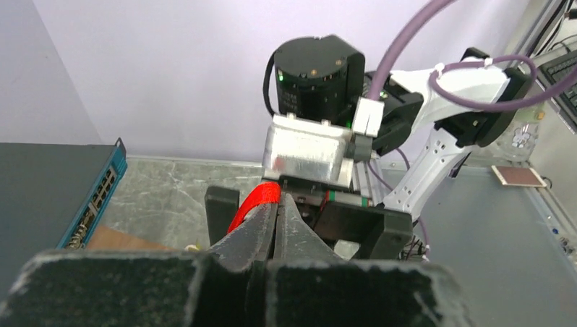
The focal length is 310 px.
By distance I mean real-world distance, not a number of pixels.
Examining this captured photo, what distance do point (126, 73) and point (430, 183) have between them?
0.705m

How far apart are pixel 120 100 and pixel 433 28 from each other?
0.758 metres

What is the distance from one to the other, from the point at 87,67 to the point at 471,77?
2.590 ft

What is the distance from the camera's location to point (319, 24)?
64.9 centimetres

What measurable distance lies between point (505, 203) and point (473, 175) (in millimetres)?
112

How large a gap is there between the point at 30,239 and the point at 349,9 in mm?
635

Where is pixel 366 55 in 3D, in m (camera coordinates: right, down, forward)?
(0.177, -0.243, 0.697)

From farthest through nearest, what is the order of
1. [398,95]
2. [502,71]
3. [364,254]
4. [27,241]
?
[502,71] → [27,241] → [398,95] → [364,254]

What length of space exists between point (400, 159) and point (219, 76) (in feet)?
1.857

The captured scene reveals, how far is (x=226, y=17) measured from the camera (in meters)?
0.643

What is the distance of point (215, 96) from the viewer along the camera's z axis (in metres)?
0.781

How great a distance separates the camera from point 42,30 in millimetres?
657

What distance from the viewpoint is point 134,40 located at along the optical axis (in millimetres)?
681

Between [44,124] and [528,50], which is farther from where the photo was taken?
[44,124]

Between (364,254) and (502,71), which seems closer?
(364,254)

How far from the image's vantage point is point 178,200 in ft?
2.561

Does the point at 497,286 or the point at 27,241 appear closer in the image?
the point at 27,241

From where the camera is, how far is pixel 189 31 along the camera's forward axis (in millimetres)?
666

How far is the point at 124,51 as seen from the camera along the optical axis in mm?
701

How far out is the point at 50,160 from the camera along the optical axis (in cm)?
42.4

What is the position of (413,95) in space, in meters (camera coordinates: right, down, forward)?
(0.124, -0.068, 0.306)

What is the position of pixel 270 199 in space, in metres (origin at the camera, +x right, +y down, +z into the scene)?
(-0.007, 0.015, 0.128)

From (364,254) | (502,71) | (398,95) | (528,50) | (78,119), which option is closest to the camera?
(364,254)
